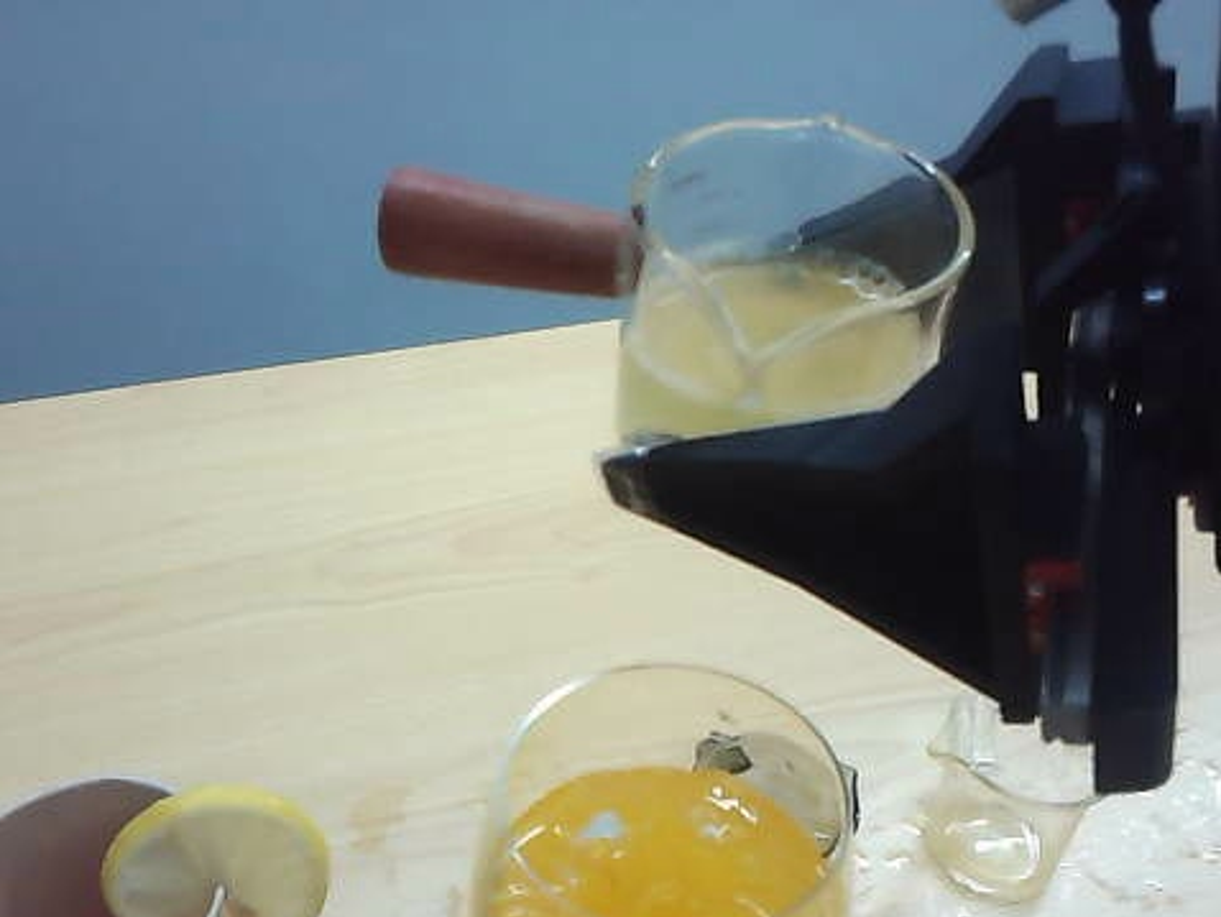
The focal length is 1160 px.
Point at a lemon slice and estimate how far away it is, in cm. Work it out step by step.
Location: (233, 836)
Opposite edges: (107, 860), (328, 875)
Apparent size = √((328 - 107)² + (875 - 860)²) = 222 px
Real size ≈ 5.7 cm
Depth = focal length · real size / apparent size = 1160 · 5.7 / 222 = 29.8 cm
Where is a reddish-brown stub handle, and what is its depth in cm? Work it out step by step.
Location: (448, 228)
Opposite edges: (380, 216), (637, 253)
Apparent size = √((637 - 380)² + (253 - 216)²) = 260 px
Real size ≈ 4.9 cm
Depth = focal length · real size / apparent size = 1160 · 4.9 / 260 = 21.9 cm
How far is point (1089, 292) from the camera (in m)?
0.195
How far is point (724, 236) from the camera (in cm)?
21.7
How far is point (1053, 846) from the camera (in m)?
0.450
